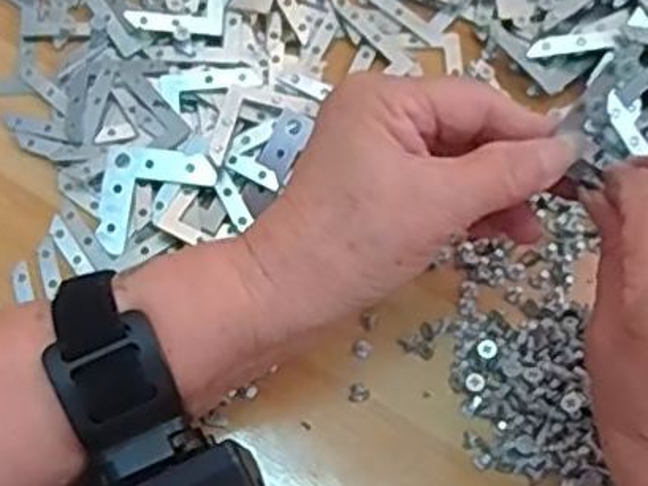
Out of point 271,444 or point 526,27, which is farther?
point 526,27

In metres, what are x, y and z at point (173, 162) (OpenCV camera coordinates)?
(-0.064, -0.032, 0.369)

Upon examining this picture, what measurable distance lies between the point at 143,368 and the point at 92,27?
195 millimetres

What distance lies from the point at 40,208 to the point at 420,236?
170 millimetres

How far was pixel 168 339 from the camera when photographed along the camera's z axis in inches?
10.77

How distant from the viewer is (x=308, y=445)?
0.336 m

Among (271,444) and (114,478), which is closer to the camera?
(114,478)

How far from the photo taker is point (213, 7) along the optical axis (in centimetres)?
40.7

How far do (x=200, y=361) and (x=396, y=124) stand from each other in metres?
0.096

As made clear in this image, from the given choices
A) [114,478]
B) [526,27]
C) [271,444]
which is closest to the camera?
[114,478]

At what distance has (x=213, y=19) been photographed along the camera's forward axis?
1.330 feet

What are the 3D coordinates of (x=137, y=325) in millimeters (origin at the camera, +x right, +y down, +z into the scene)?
(-60, 26, 273)

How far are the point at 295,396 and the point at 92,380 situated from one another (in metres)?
0.100

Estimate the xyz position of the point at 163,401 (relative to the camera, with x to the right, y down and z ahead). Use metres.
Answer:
(-0.052, 0.051, 0.278)

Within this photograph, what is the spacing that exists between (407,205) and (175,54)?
0.553 ft

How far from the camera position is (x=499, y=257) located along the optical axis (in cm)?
37.8

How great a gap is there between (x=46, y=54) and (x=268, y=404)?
0.188m

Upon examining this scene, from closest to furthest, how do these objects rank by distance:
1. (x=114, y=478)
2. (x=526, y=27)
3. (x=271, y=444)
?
(x=114, y=478), (x=271, y=444), (x=526, y=27)

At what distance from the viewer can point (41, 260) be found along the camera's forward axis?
1.155ft

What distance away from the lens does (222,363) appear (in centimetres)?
28.0

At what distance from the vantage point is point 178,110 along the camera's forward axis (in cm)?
38.3

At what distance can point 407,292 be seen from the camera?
1.205 ft
